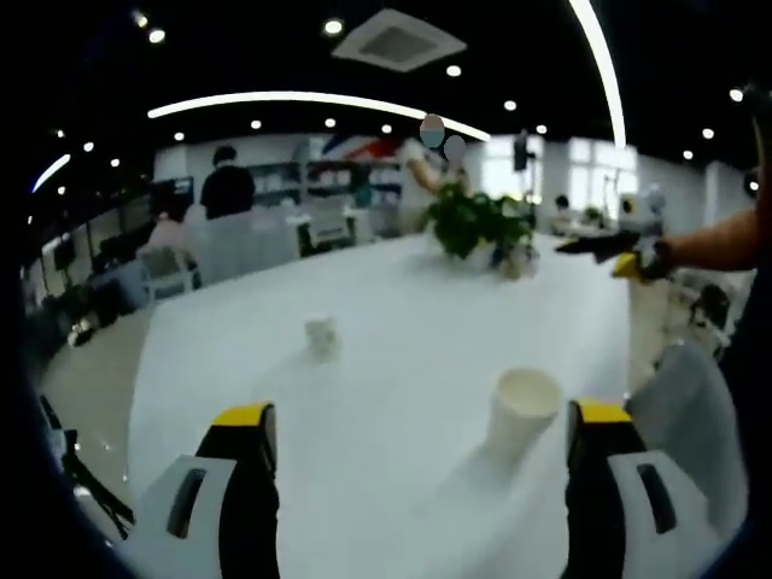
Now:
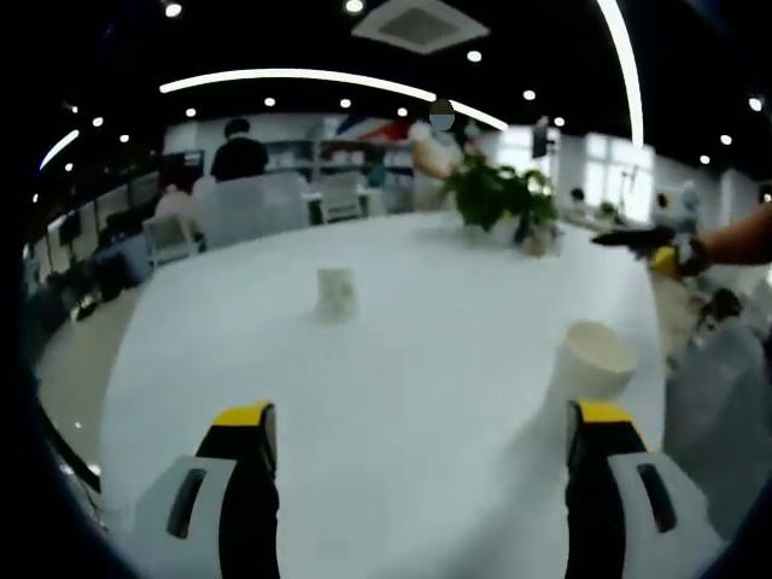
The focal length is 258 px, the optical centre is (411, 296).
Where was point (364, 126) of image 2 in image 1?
[350, 144]
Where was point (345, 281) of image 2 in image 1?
[329, 330]
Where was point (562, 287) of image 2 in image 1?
[534, 312]
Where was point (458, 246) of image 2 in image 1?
[440, 274]
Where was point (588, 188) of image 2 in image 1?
[572, 194]
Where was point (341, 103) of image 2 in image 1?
[326, 122]
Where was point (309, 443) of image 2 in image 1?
[307, 465]
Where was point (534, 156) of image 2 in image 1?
[516, 168]
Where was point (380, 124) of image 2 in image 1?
[365, 142]
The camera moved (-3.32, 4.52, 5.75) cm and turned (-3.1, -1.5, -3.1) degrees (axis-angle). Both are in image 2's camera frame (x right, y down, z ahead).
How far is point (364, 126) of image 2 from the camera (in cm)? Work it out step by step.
Match in image 1: (350, 144)
Lens distortion: too large to triangulate
Estimated depth ≈ 480.1 cm
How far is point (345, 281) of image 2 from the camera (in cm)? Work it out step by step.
Match in image 1: (329, 330)
Lens distortion: small
Corrected for the turn = (329, 330) rotated by (3.1, 1.5, 3.1) degrees = (335, 311)
Disparity in y = 311 - 281 = 30 px
Pixels from centre = 311 - 296 = 15 px
Depth = (focal length × move down - pixels from centre × move ahead) / disparity = (258 × 4.52 - 15 × 5.75) / 30 = (1166.16 - 86.25) / 30 = 1079.91 / 30 = 36.0 cm
